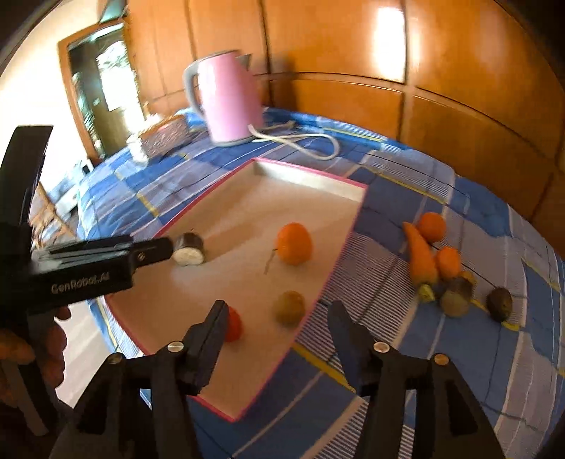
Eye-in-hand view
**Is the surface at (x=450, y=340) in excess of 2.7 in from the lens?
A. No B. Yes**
B

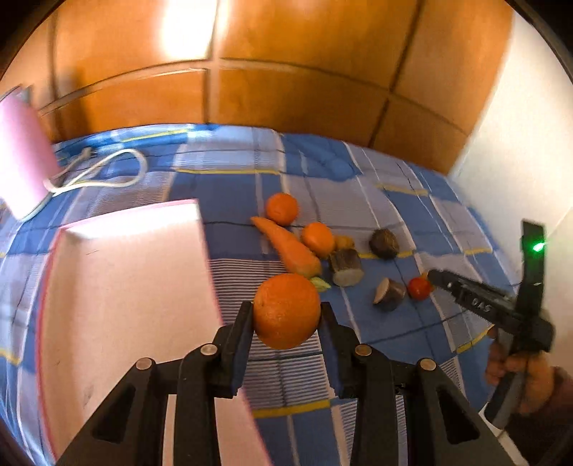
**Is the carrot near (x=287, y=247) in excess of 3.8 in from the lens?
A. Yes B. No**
A

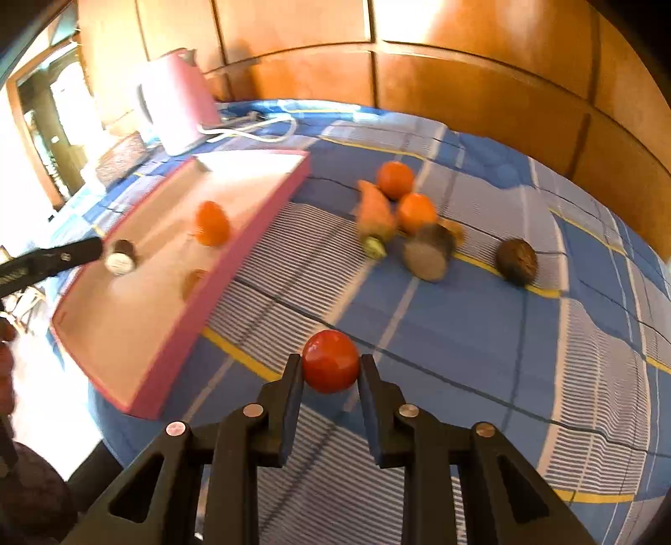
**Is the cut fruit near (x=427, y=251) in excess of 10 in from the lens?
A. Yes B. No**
B

